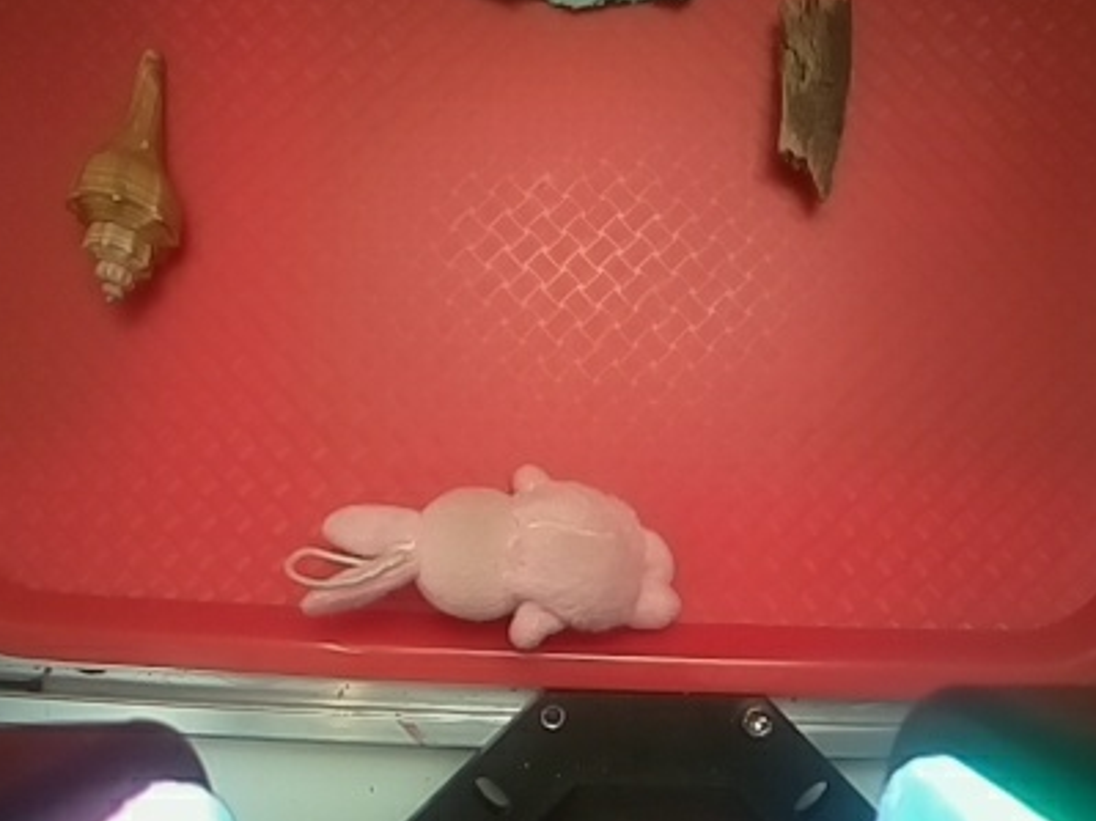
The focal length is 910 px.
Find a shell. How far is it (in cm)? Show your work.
Location: (124, 201)
Edge pixels: (75, 183), (165, 173)
Apparent span = √((165 - 75)² + (183 - 173)²) = 91 px
Actual span ≈ 2.7 cm
Distance from the camera = focal length · actual span / apparent span = 910 · 2.7 / 91 = 27.0 cm
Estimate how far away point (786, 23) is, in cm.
28.8
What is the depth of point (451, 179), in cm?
29.6
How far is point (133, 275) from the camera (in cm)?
27.8
